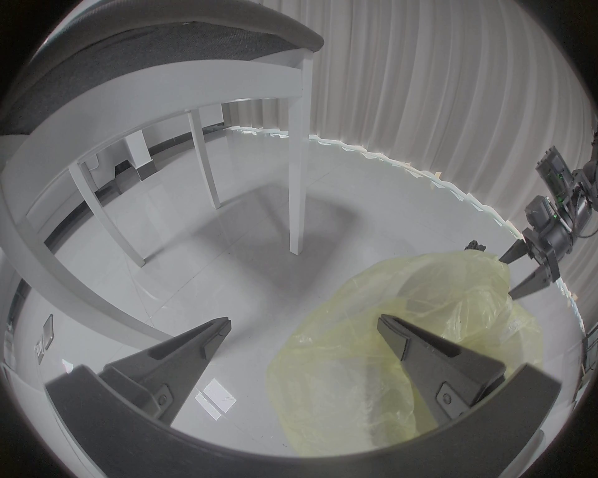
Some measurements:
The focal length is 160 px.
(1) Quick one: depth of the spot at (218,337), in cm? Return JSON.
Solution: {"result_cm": 7.8}
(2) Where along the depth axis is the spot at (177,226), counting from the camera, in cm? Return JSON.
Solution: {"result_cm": 49.9}
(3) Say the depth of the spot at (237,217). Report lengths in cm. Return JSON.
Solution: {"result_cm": 53.5}
